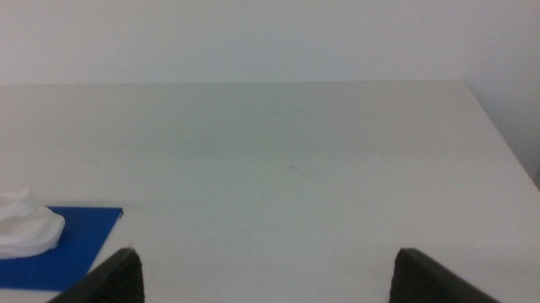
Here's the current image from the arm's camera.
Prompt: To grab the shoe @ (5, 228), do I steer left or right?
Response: left

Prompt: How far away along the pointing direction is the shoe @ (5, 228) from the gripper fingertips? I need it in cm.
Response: 21.2

